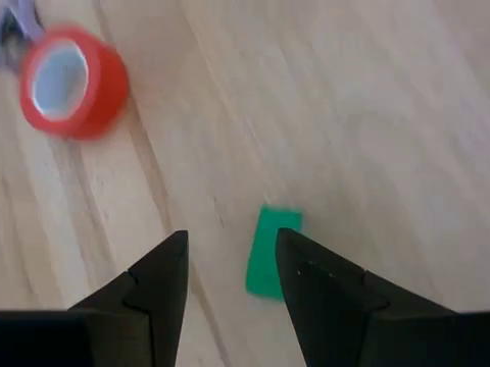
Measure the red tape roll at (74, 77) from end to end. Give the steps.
Actual size ≈ 5.8 cm
Edges: (42, 129), (100, 42)
Size in pixels = √((100 - 42)² + (129 - 42)²) = 105 px
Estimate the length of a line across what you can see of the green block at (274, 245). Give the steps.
Actual size ≈ 3.7 cm
Edges: (263, 296), (282, 209)
Size in pixels = √((282 - 263)² + (296 - 209)²) = 89 px
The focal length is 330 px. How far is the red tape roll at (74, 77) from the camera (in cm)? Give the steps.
Depth = focal length · actual size / size in pixels = 330 · 5.8 / 105 = 18.2 cm
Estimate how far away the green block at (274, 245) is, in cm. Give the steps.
Depth = focal length · actual size / size in pixels = 330 · 3.7 / 89 = 13.7 cm
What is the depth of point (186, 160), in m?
0.173
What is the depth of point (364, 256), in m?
0.136
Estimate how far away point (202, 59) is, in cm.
17.3
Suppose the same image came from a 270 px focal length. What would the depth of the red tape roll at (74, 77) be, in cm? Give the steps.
Depth = focal length · actual size / size in pixels = 270 · 5.8 / 105 = 14.9 cm
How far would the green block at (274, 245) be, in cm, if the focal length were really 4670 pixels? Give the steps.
Depth = focal length · actual size / size in pixels = 4670 · 3.7 / 89 = 194.1 cm
